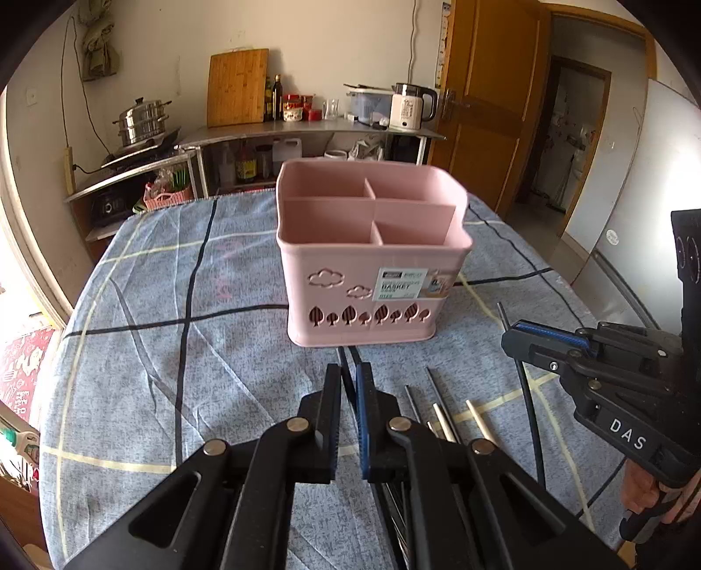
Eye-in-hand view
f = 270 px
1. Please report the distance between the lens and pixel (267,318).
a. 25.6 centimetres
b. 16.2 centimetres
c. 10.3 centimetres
a
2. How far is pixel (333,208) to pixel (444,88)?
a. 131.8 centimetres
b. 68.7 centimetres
a
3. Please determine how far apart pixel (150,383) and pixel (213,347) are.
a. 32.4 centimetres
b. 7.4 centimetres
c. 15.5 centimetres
b
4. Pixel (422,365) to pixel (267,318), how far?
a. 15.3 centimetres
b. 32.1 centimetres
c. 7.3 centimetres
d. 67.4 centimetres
a
